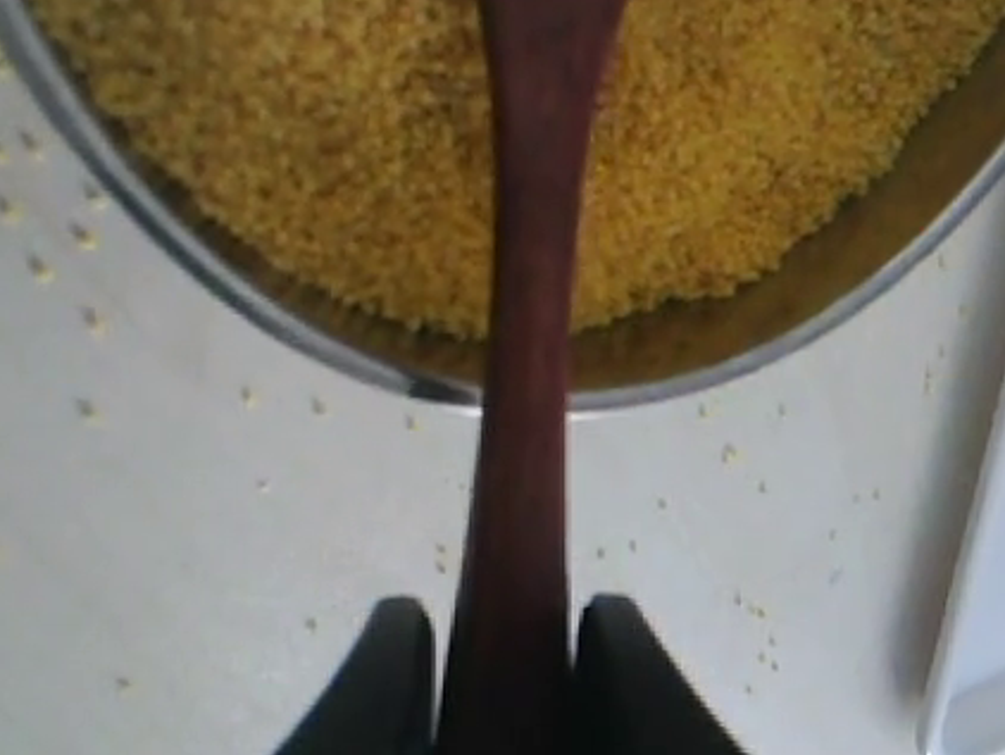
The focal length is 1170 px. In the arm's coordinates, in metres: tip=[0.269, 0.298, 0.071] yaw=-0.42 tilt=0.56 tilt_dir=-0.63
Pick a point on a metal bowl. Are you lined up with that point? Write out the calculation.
Metal bowl: at (682, 348)
Spot straight below the gripper: (231, 377)
Gap right in the image ~ 0.035 m
Gap up in the image ~ 0.022 m
Image right, in the arm's axes = (cos(yaw), sin(yaw)) = (cos(-0.42), sin(-0.42)) = (0.913, -0.408)
Image up, in the arm's axes = (-sin(yaw), cos(yaw)) = (0.408, 0.913)
Move = gap right * image right + gap up * image up = 0.035 * (0.913, -0.408) + 0.022 * (0.408, 0.913) = (0.041, 0.006) m
New position = tip + move = (0.269, 0.298) + (0.041, 0.006) = (0.310, 0.304) m
Distance to move = sqrt(0.041**2 + 0.006**2) = 0.041 m
Lined up (within 0.02 m)? 0.041 >= 0.02, so no
